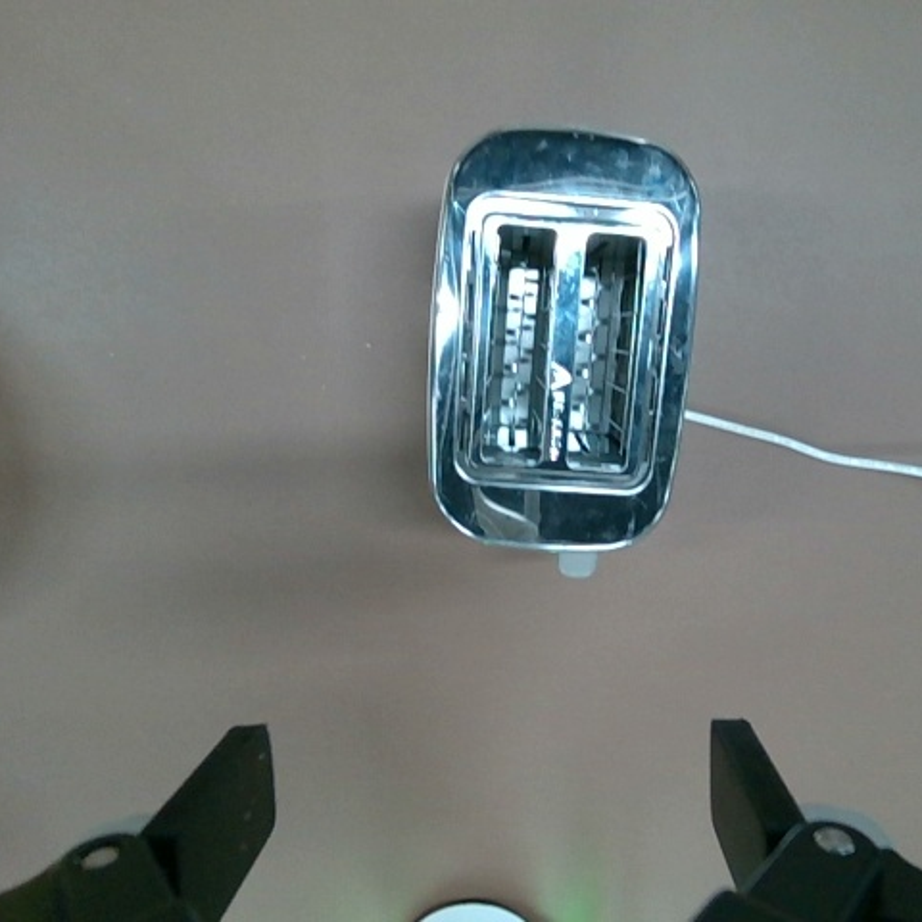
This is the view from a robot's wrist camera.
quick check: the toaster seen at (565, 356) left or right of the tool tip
Right, judging by the image.
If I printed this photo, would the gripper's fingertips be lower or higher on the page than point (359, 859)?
In the photo, the gripper's fingertips appear higher than point (359, 859).
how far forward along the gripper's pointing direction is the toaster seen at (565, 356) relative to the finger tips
Roughly 28.6 centimeters ahead of the tips.
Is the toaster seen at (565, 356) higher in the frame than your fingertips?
Yes.
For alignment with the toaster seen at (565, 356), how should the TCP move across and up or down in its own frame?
Move 2.8 centimeters right and 9.1 centimeters up.
